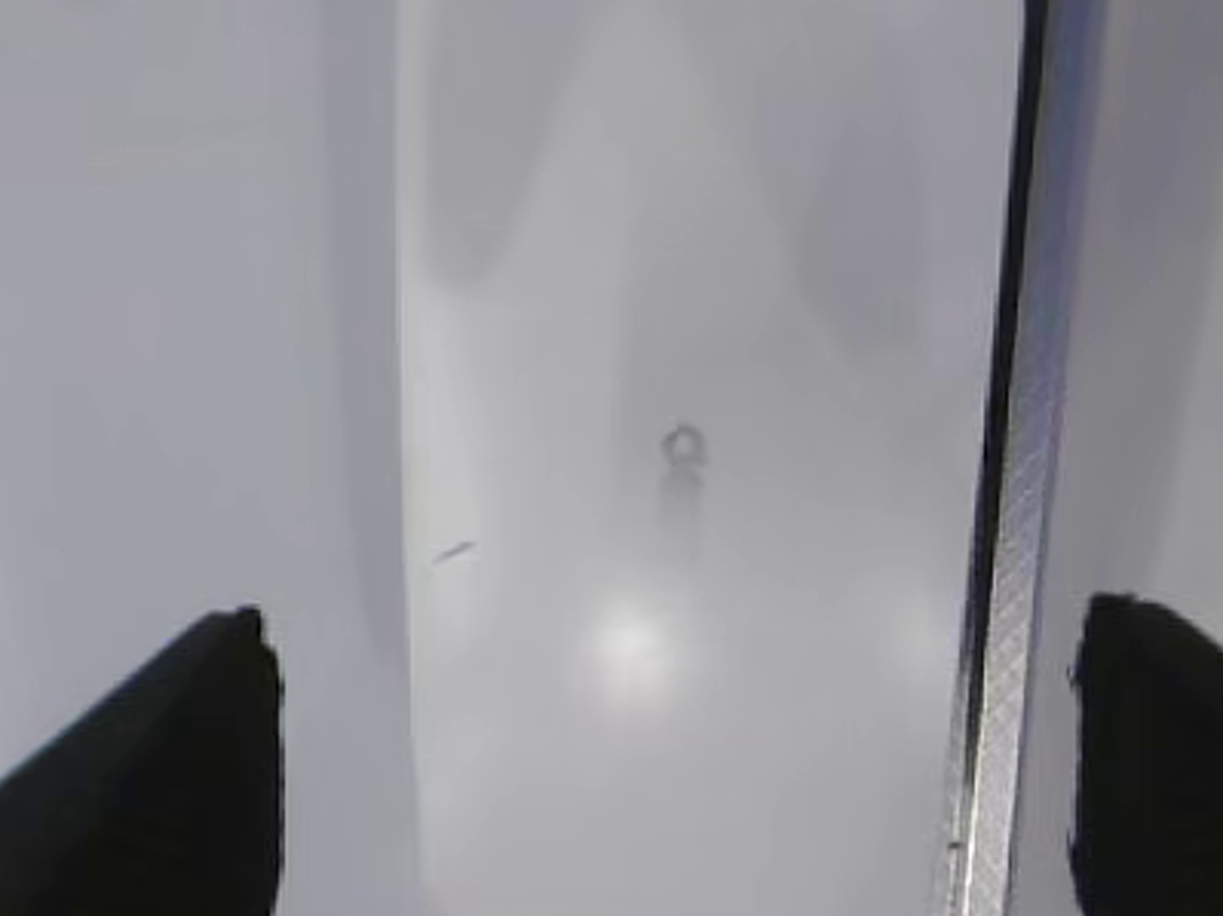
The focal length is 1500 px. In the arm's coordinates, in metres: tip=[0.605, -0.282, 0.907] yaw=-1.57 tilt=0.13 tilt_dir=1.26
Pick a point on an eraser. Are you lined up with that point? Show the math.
Eraser: at (697, 393)
Going straight down, the gripper lands at: (714, 453)
Gap right in the picture ≈ -0.002 m
Gap up in the picture ≈ 0.007 m
Picture right, in the arm's axes = (cos(yaw), sin(yaw)) = (cos(-1.57), sin(-1.57)) = (0.001, -1.000)
Picture up, in the arm's axes = (-sin(yaw), cos(yaw)) = (1.000, 0.001)
Move = gap right × picture right + gap up × picture up = -0.002 × (0.001, -1.000) + 0.007 × (1.000, 0.001) = (0.007, 0.002) m
New position = tip + move = (0.605, -0.282) + (0.007, 0.002) = (0.612, -0.280) m
Length of the move = √(0.007² + 0.002²) = 0.007 m
Lined up (within 0.02 m)? 0.007 < 0.02, so yes
